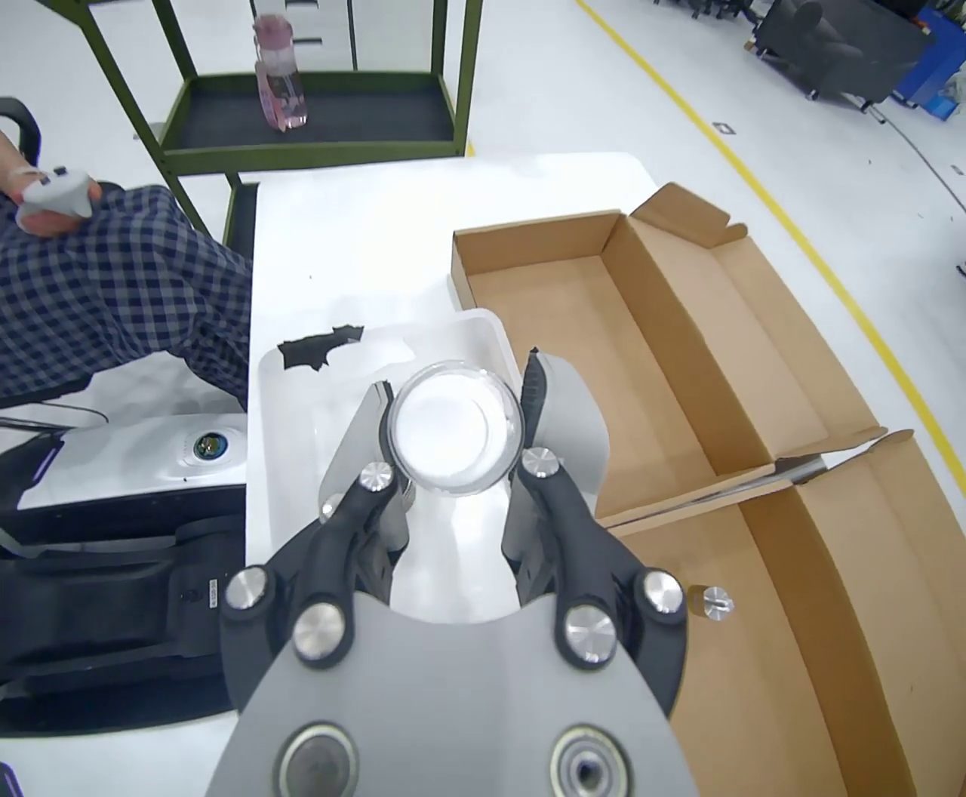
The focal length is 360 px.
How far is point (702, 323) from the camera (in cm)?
36.2
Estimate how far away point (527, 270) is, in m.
0.451
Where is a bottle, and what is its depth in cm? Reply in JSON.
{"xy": [280, 84], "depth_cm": 76.8}
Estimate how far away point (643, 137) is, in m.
1.656
